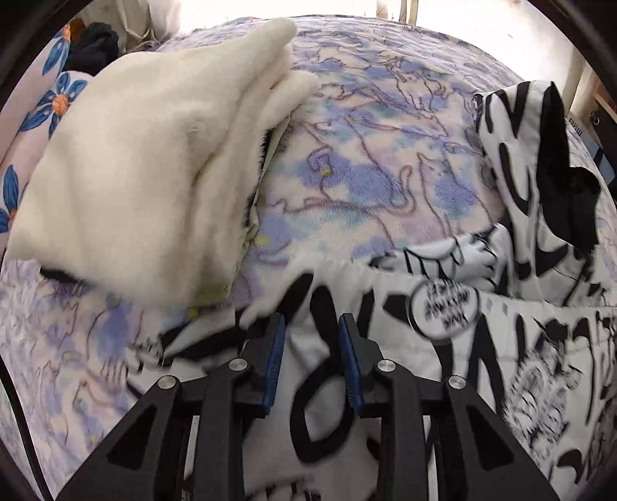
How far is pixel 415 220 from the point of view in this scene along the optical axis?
166 millimetres

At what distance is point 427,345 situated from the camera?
11.1 centimetres

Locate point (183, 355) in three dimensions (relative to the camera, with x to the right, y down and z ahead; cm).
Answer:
(-7.4, 5.7, 12.0)

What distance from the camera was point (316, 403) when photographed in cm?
10.3

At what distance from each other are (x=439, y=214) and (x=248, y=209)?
5.76 inches

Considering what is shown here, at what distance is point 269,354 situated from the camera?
0.09m

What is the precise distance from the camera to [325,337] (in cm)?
11.8

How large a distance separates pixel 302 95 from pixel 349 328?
0.19 meters

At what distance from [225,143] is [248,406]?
118 mm

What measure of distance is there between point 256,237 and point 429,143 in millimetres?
189

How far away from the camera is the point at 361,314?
0.396ft

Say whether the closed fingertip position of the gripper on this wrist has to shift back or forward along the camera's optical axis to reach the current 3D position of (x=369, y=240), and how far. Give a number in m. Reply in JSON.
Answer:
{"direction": "forward", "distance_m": 0.032}

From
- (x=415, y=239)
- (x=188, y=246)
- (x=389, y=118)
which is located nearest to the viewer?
(x=188, y=246)

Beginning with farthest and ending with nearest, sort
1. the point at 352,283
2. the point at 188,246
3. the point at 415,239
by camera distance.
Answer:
the point at 415,239 → the point at 352,283 → the point at 188,246

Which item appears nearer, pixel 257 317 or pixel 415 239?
pixel 257 317

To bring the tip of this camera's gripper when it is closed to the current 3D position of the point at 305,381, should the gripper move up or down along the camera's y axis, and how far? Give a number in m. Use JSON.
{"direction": "down", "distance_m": 0.026}

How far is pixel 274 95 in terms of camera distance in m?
0.14

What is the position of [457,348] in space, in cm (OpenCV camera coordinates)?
(8.4, 4.9, 10.7)

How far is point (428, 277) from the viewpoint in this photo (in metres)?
0.13

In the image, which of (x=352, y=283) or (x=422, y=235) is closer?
(x=352, y=283)

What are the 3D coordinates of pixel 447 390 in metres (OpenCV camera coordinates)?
(0.049, 0.045, 0.062)

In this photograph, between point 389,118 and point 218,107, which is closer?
point 218,107

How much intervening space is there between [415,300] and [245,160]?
0.13 m

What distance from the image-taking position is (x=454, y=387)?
6.3 cm

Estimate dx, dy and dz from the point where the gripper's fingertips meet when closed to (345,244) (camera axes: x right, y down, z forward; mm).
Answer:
(27, -46, 32)

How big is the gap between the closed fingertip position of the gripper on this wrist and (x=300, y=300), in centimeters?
1.5

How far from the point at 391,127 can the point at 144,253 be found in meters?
0.23
